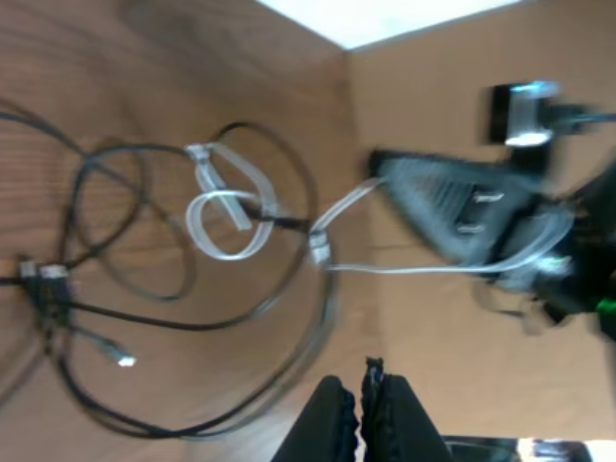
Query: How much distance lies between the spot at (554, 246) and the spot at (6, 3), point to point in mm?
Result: Roughly 461 millimetres.
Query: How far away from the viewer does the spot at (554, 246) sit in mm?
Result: Roughly 298 millimetres.
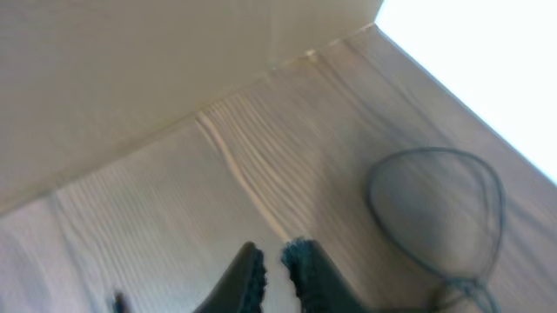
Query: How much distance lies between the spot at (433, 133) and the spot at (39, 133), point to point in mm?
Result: Roughly 470 millimetres.
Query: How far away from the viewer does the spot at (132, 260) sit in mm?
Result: Roughly 293 millimetres.
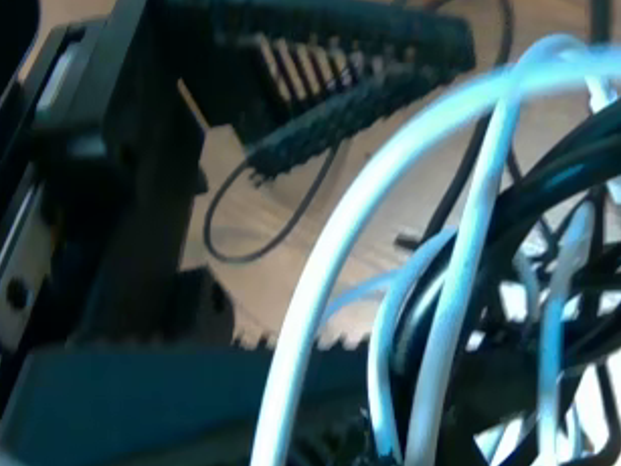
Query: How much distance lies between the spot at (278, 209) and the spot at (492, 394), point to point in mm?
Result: Roughly 384 millimetres.
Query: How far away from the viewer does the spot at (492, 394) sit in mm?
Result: Roughly 103 millimetres.
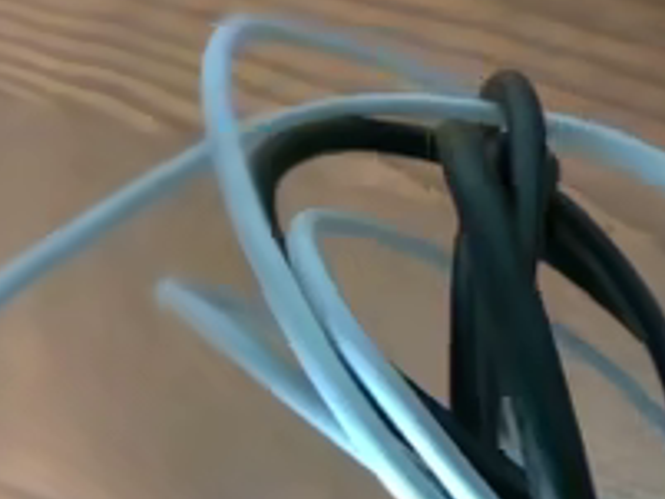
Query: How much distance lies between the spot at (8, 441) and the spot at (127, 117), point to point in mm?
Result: Roughly 187 millimetres.
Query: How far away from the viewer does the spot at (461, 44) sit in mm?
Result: Roughly 359 millimetres.
